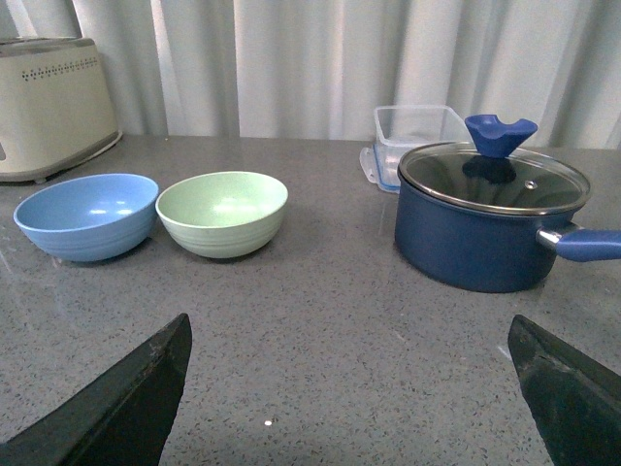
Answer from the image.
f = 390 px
Question: Reply with right or left: which side of the green bowl at pixel [223, 214] is the blue bowl at pixel [95, 216] on in the image?
Answer: Left

Question: If the gripper moves 10 centimetres straight forward, do its fingertips overshoot the position level with the green bowl at pixel [223, 214]? Write 1 for yes and 0 for no.
Answer: 0

